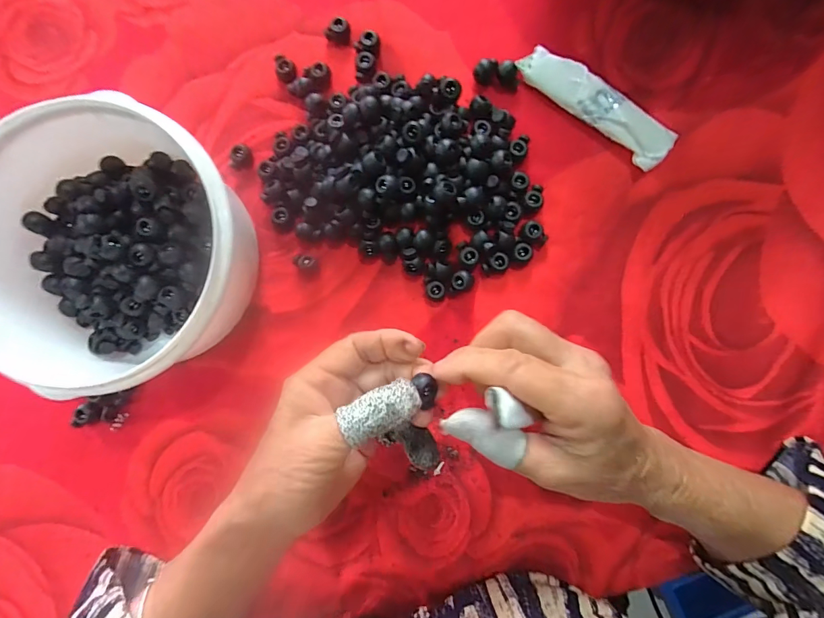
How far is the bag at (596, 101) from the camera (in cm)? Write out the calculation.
Opposite edges: (527, 55), (665, 158)
Physical size ≈ 11.9 cm
Size in the image = √((665 - 527)² + (158 - 55)²) = 172 px
Focal length ≈ 390 px
Depth = focal length · physical size / size in the image = 390 · 11.9 / 172 = 27.0 cm
